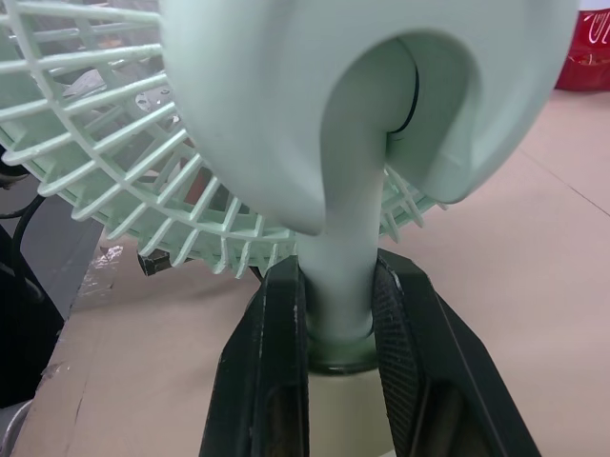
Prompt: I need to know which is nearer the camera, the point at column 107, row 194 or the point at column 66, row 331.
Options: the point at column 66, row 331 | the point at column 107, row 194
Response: the point at column 107, row 194

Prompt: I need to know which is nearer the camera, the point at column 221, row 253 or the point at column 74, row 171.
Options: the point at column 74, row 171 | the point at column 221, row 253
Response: the point at column 74, row 171

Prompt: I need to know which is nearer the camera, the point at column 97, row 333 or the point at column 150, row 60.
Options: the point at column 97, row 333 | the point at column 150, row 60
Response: the point at column 150, row 60

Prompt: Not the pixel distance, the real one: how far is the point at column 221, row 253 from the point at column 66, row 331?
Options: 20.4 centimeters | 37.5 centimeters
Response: 20.4 centimeters

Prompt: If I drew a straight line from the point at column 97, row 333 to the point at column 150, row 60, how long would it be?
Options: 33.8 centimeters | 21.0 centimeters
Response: 21.0 centimeters

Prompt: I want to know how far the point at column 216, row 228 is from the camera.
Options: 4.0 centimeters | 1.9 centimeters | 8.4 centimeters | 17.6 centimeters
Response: 8.4 centimeters

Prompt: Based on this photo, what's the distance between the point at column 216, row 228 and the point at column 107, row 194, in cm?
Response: 2.3 centimeters

